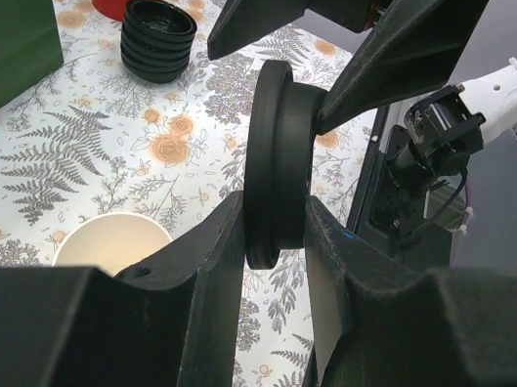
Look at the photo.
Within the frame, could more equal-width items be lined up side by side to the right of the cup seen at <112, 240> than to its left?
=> yes
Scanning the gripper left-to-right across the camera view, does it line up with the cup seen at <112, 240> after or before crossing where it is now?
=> before
